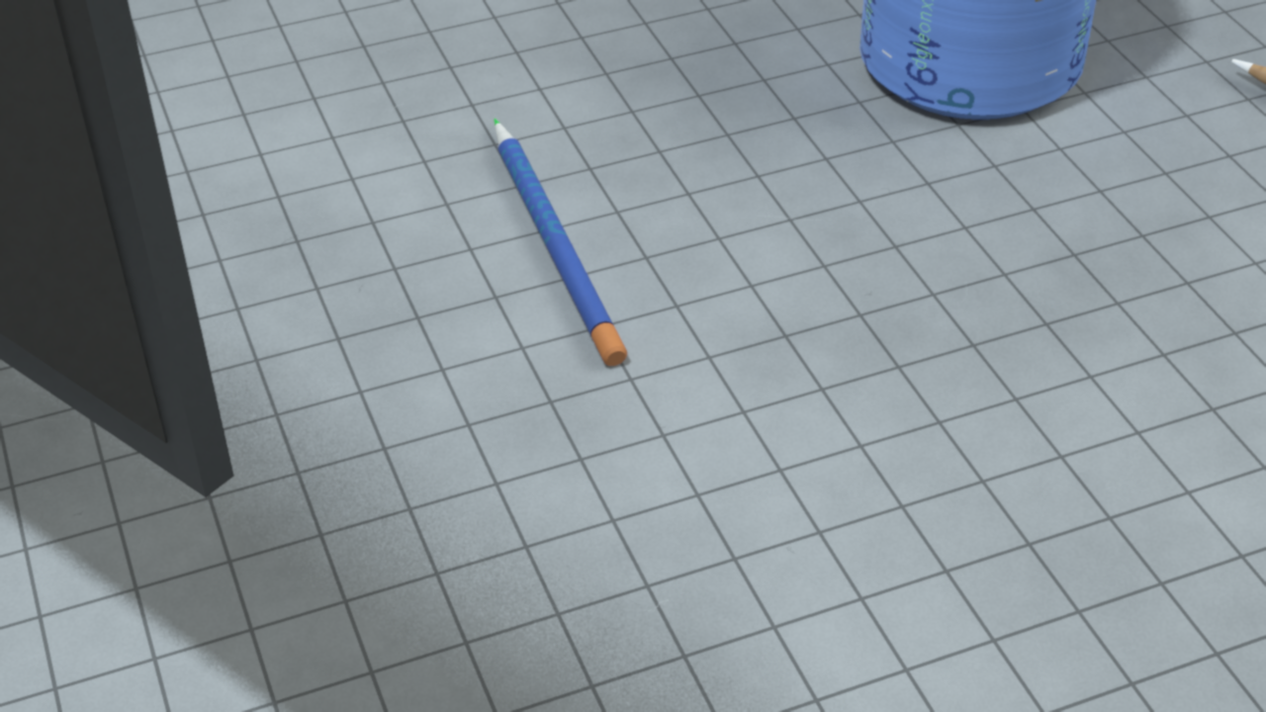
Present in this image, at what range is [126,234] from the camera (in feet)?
1.15

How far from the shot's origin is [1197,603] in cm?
47.4

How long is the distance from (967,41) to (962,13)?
1.0 cm

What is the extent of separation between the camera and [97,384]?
39.8cm

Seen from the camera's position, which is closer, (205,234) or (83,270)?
(83,270)

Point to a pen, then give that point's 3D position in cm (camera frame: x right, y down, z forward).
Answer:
(561, 249), at (-2.2, -3.2, 56.8)

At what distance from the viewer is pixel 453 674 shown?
0.46 m

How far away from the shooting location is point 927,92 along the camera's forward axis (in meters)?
0.62

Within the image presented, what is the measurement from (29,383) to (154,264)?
0.667 feet

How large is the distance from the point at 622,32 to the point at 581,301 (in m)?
0.15

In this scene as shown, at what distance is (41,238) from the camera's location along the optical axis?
376 mm

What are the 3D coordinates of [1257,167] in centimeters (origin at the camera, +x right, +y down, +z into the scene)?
(20.1, -6.1, 60.6)

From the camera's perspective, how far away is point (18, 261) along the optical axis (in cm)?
39.0

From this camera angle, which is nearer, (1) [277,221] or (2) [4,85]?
(2) [4,85]

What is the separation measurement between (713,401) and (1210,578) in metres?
0.14

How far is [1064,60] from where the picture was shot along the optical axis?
615 millimetres

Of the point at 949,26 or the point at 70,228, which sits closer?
the point at 70,228

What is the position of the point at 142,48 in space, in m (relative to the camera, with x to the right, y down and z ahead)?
(-0.173, -0.108, 0.663)
